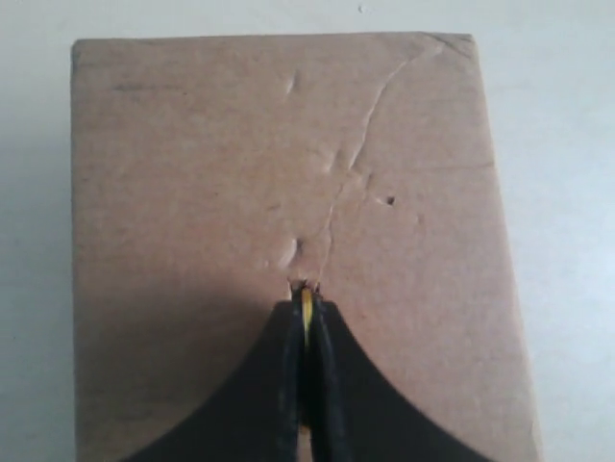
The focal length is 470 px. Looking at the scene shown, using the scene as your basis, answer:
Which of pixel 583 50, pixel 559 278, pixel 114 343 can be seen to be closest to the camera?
pixel 114 343

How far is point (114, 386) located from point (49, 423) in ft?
0.408

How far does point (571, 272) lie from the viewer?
0.889 ft

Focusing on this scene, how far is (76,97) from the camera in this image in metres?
0.147

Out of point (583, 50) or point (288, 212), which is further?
point (583, 50)

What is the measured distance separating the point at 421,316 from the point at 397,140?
0.058m

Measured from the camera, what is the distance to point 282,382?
0.079 metres

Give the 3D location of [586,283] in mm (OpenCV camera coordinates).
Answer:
(159, 42, 271)

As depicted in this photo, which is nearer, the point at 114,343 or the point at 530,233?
the point at 114,343

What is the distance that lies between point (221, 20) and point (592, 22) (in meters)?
0.230

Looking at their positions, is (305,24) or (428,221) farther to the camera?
(305,24)

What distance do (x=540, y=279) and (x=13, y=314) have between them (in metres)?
0.276

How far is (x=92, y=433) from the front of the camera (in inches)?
5.23

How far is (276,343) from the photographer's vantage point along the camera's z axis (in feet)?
0.303

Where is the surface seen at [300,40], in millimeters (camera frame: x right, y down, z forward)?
(-2, -57, 160)

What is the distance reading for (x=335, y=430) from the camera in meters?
0.066

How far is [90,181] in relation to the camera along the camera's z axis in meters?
0.144

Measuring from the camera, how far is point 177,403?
137mm

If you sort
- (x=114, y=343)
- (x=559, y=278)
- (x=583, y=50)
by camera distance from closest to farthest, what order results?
(x=114, y=343), (x=559, y=278), (x=583, y=50)

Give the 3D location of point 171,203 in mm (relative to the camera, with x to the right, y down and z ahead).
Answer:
(-41, -2, 146)

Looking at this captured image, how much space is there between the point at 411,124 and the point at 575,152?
17.5 cm

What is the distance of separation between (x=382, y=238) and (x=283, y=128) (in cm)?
4.8

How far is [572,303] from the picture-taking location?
0.268m
